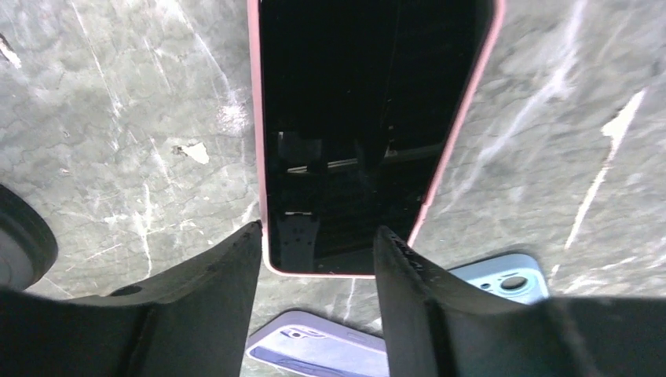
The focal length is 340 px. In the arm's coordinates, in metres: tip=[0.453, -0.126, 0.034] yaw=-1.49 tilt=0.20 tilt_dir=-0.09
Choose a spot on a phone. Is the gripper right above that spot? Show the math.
Phone: pixel (368, 66)
Spot straight below the gripper: (318, 213)
Gap right in the image ~ 0.018 m
Gap up in the image ~ 0.069 m
Image right, in the arm's axes = (cos(yaw), sin(yaw)) = (cos(-1.49), sin(-1.49)) = (0.081, -0.997)
Image up, in the arm's axes = (-sin(yaw), cos(yaw)) = (0.997, 0.081)
Move = gap right * image right + gap up * image up = 0.018 * (0.081, -0.997) + 0.069 * (0.997, 0.081) = (0.070, -0.012) m
New position = tip + move = (0.453, -0.126) + (0.070, -0.012) = (0.523, -0.138) m
Distance to move = sqrt(0.070**2 + (-0.012)**2) = 0.071 m
Lined up (within 0.02 m)? 0.071 >= 0.02, so no
